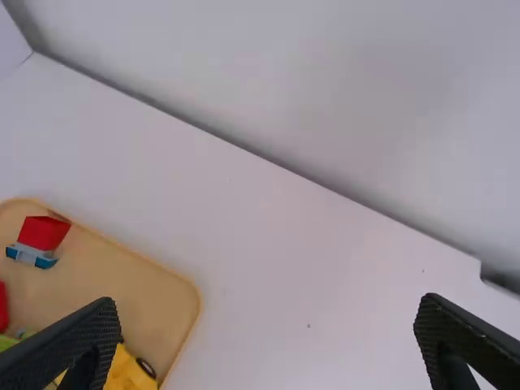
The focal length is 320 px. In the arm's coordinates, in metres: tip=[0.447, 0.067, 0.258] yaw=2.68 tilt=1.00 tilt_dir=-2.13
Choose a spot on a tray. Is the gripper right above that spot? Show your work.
Tray: at (123, 280)
Where the gripper would land: (227, 365)
Gap right in the picture ≈ -0.125 m
Gap up in the picture ≈ 0.084 m
Picture right, in the arm's axes = (cos(yaw), sin(yaw)) = (cos(2.68), sin(2.68)) = (-0.895, 0.445)
Picture up, in the arm's axes = (-sin(yaw), cos(yaw)) = (-0.445, -0.895)
Move = gap right · picture right + gap up · picture up = -0.125 · (-0.895, 0.445) + 0.084 · (-0.445, -0.895) = (0.074, -0.131) m
New position = tip + move = (0.447, 0.067) + (0.074, -0.131) = (0.521, -0.064) m
Distance to move = √(0.074² + (-0.131)²) = 0.150 m
Lined up (within 0.02 m)? 0.150 ≥ 0.02, so no
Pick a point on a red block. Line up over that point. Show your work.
Red block: at (45, 232)
Where the gripper would land: (227, 365)
Gap right in the picture ≈ -0.209 m
Gap up in the picture ≈ 0.125 m
Picture right, in the arm's axes = (cos(yaw), sin(yaw)) = (cos(2.68), sin(2.68)) = (-0.895, 0.445)
Picture up, in the arm's axes = (-sin(yaw), cos(yaw)) = (-0.445, -0.895)
Move = gap right · picture right + gap up · picture up = -0.209 · (-0.895, 0.445) + 0.125 · (-0.445, -0.895) = (0.131, -0.205) m
New position = tip + move = (0.447, 0.067) + (0.131, -0.205) = (0.578, -0.138) m
Distance to move = √(0.131² + (-0.205)²) = 0.243 m
Lined up already (within 0.02 m)? 0.243 ≥ 0.02, so no
